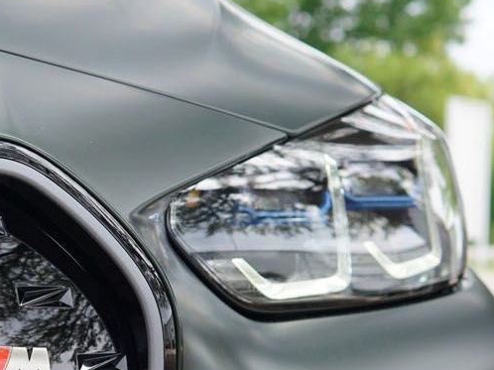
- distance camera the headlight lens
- 168 cm from the camera.
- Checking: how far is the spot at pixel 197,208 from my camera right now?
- 160 cm or so.
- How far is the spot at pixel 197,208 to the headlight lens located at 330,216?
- That's roughly 12 cm.
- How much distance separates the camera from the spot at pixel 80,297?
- Maybe 152 cm.
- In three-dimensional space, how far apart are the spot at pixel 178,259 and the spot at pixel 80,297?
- The distance is about 8 cm.
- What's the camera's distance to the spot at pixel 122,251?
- Roughly 152 cm from the viewpoint.
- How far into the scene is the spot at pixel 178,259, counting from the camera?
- It's 157 cm away.
